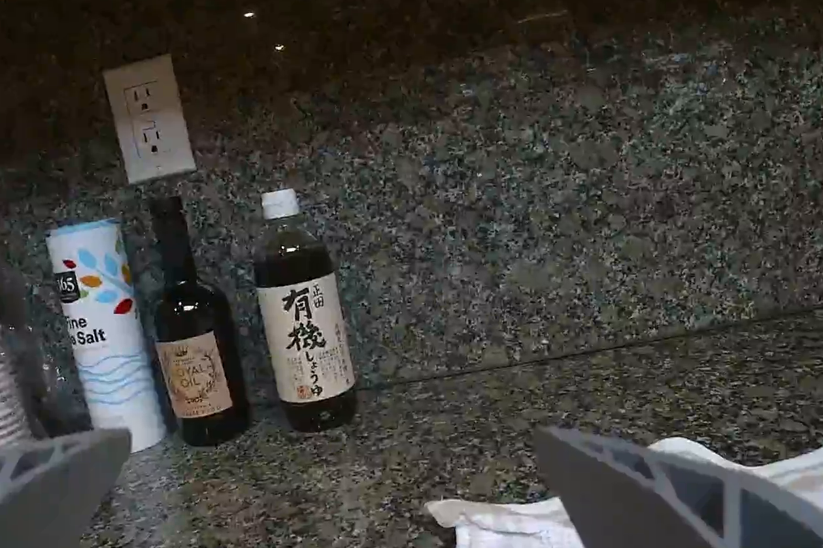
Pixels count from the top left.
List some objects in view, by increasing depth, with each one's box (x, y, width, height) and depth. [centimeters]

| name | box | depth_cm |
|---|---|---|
| soy sauce bottle | [253, 189, 103, 243] | 52.2 |
| dark glass bottle | [150, 197, 100, 249] | 53.7 |
| white electrical outlet | [103, 55, 93, 129] | 59.3 |

